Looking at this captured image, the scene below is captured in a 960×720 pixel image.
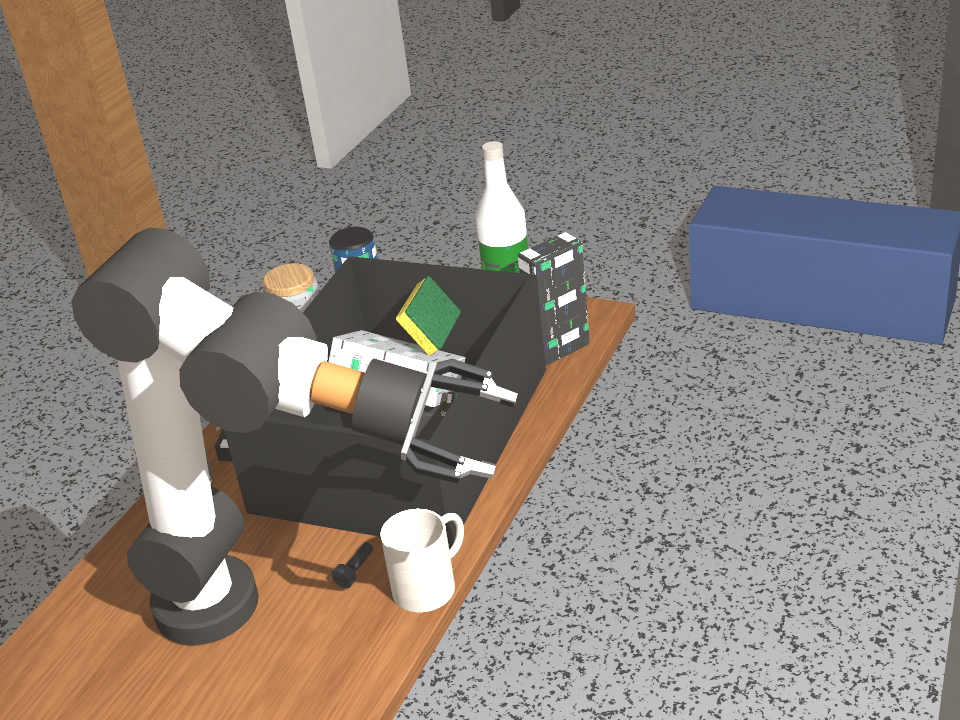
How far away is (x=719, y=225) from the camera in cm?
308.3

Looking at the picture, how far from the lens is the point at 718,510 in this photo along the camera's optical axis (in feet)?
8.68

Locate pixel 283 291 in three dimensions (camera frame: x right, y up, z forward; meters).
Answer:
(-0.297, 0.104, 2.023)

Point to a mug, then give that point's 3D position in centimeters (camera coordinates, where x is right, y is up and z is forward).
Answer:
(423, 568), at (-6.7, -24.8, 159.1)

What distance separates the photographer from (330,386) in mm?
1322

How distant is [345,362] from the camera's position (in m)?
1.84

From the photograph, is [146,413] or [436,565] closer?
[146,413]

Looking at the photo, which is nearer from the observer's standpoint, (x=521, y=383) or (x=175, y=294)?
(x=175, y=294)

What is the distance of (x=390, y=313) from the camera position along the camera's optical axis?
6.714 feet

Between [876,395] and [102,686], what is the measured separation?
1.87 metres

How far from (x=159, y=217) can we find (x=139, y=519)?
1.69m

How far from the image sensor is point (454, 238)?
365.0 cm

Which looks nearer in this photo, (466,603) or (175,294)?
(175,294)

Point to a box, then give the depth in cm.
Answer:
[559,294], 197.7 cm

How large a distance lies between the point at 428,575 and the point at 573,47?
336.7cm

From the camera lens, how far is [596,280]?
3.40 meters

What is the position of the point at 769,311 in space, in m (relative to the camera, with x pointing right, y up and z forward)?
(0.682, 0.114, 3.148)

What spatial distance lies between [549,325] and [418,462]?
28.44 inches

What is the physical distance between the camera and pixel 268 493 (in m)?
1.78
